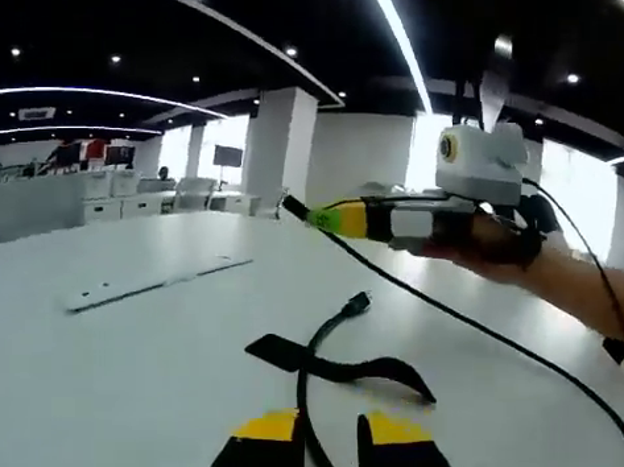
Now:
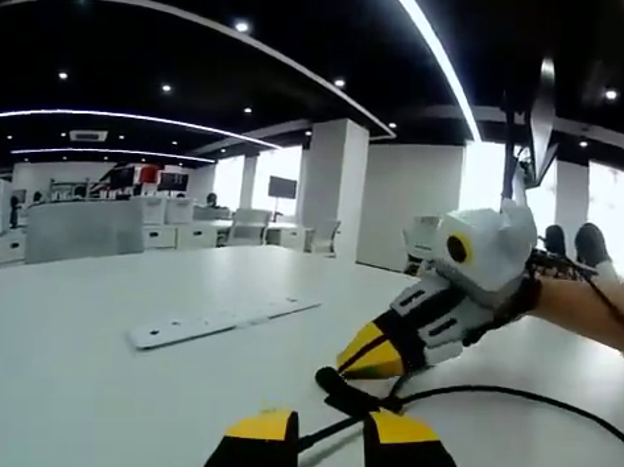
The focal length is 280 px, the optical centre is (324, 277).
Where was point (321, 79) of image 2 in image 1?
[272, 48]
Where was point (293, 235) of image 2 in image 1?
[238, 202]
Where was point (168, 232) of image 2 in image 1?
[113, 206]
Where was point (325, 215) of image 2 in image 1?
[270, 183]
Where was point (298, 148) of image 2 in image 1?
[246, 117]
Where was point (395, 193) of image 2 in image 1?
[342, 161]
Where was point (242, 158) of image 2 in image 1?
[188, 129]
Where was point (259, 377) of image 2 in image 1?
[183, 330]
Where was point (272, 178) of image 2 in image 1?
[217, 147]
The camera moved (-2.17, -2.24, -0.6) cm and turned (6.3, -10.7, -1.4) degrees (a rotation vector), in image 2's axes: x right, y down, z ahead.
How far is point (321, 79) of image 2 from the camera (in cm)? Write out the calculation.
Same point in image 1: (272, 48)
Lens distortion: too large to triangulate
Estimated depth: about 279.4 cm
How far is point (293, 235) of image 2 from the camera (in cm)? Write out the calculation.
Same point in image 1: (238, 202)
Lens distortion: small
Without the rotation = (238, 202) rotated by (-6.3, 10.7, 1.4) degrees = (295, 235)
Shift in x = 295 - 293 = 2 px, too small to triangulate
Estimated depth: about 312.3 cm
